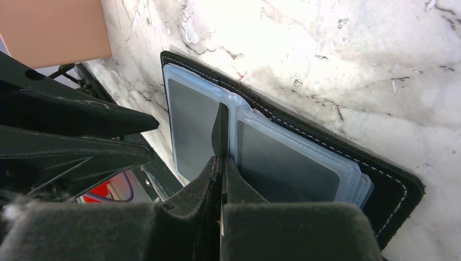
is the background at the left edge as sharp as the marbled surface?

No, the stuff at the left edge looks blurrier than the marbled surface.

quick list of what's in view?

black gripper fingers, black stitched wallet-like item with blue-edged grey panels, marbled surface, brown object at top left, blurry red and blue item

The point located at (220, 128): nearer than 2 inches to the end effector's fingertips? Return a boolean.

True

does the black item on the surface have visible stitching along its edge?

Yes, there's a line of pale stitching along its black border.

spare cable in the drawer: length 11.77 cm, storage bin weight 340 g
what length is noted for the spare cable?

11.77 cm

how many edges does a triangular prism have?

9 edges

